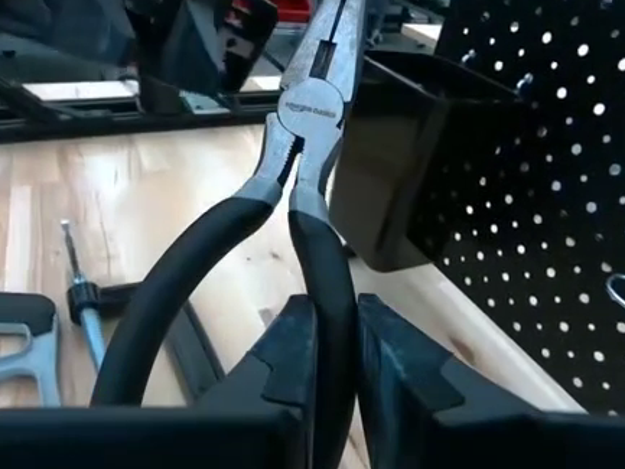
Prompt: For this image, determine the depth of the bin at pixel 404,158.
Response: 28.7 centimetres

Prompt: Depth to the pliers at pixel 296,142, please.
Response: 11.5 centimetres

Prompt: Estimate the camera's range to the surface at 553,155.
Response: 30.1 centimetres

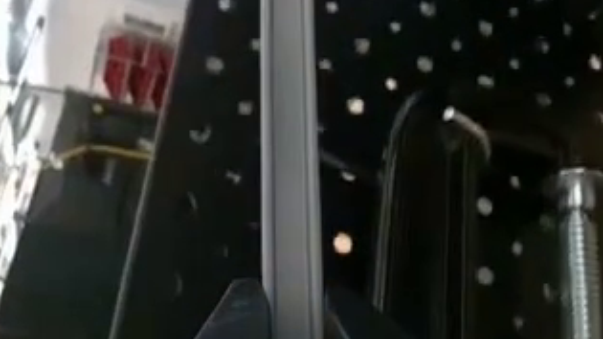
Prompt: For this image, determine the depth of the surface at 330,18.
Response: 22.0 centimetres

Prompt: Depth to the hacksaw at pixel 288,305, please.
Response: 9.3 centimetres

Prompt: Estimate the camera's range to the peg board at pixel 477,46.
Response: 23.5 centimetres

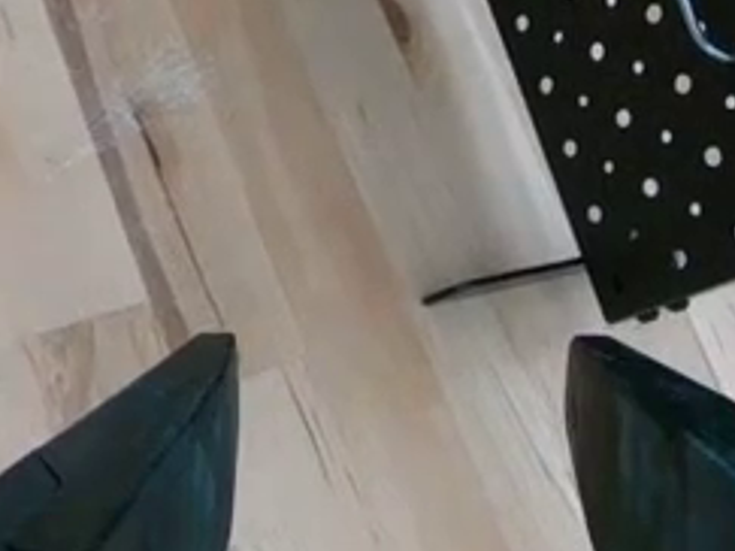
Prompt: For this image, determine the depth of the surface at 101,101.
Response: 30.2 centimetres

Prompt: Depth to the surface at 137,307, please.
Response: 28.9 centimetres

Prompt: Estimate the camera's range to the surface at 370,261.
Response: 33.7 centimetres

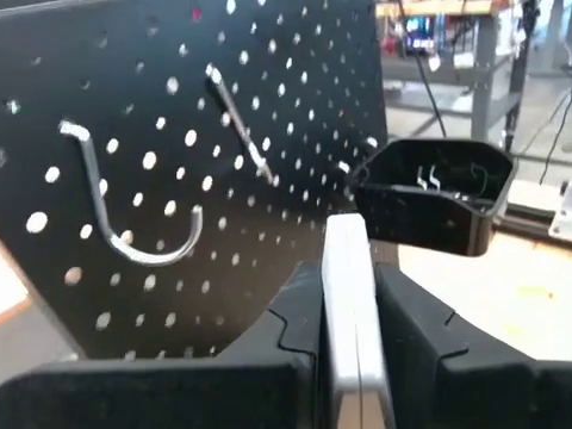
Prompt: For this image, determine the depth of the surface at 330,143.
Response: 25.2 centimetres

Prompt: Depth to the surface at 62,296, please.
Response: 15.2 centimetres

Prompt: Estimate the camera's range to the surface at 323,283.
Response: 9.0 centimetres

